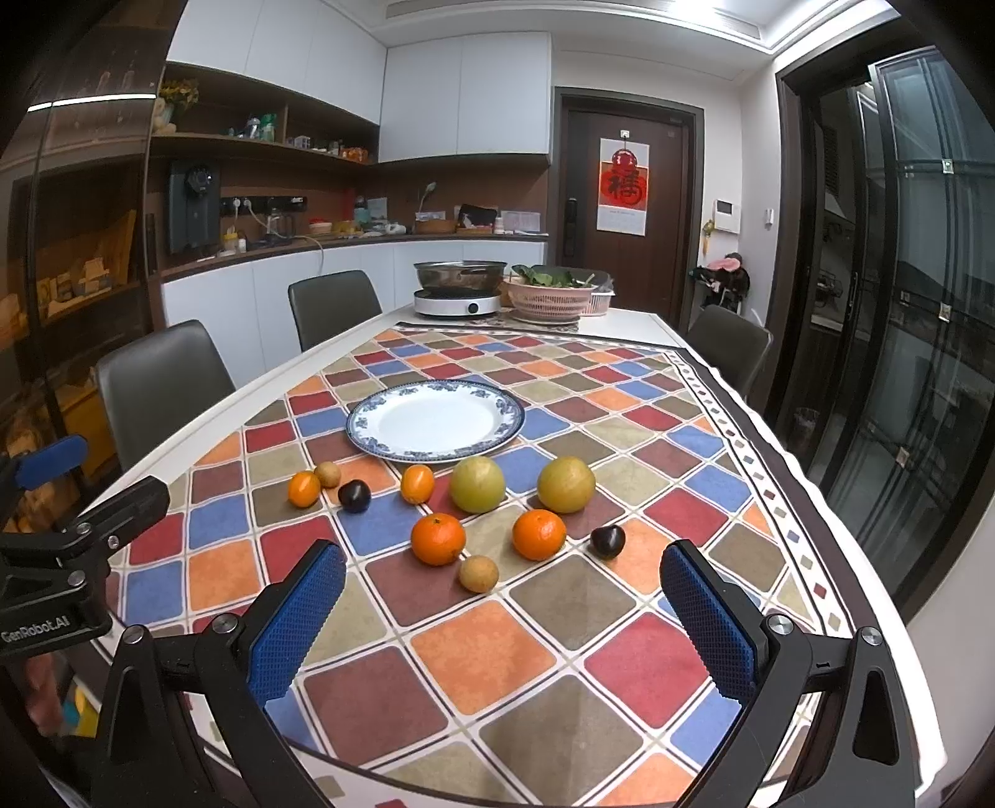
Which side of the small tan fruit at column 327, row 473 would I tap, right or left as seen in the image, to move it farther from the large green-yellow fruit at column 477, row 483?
right
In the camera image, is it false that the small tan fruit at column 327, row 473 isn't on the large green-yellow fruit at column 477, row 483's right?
no
